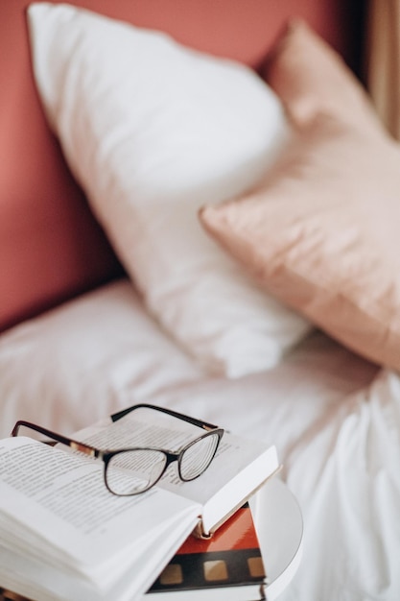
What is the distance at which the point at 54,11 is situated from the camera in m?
0.85

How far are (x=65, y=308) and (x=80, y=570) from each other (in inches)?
23.5

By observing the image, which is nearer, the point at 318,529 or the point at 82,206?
the point at 318,529

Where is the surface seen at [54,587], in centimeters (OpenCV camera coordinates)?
(-10, 20, 40)

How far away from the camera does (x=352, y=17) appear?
1673 mm

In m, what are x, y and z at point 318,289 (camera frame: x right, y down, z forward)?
(0.16, -0.01, 0.76)

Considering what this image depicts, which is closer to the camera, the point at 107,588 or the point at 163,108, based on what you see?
the point at 107,588

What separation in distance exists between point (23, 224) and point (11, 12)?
1.00 ft

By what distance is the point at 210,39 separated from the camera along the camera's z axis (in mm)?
1189

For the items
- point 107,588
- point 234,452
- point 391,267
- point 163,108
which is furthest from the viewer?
point 163,108

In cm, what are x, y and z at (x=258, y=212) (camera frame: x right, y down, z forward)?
(8, -12, 76)

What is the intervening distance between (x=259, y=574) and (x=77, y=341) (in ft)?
1.60

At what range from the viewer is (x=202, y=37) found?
117 cm

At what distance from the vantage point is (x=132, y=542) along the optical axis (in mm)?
375

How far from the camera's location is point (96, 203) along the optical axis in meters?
0.89

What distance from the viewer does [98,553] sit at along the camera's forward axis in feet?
1.21

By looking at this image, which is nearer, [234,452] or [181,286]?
[234,452]

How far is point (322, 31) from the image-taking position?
1.54 meters

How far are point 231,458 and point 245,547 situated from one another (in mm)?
76

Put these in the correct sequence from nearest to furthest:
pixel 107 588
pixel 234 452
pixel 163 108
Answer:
pixel 107 588 → pixel 234 452 → pixel 163 108

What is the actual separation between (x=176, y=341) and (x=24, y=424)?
38cm

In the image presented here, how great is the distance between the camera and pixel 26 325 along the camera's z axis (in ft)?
2.90

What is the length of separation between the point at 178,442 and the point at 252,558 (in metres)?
0.11
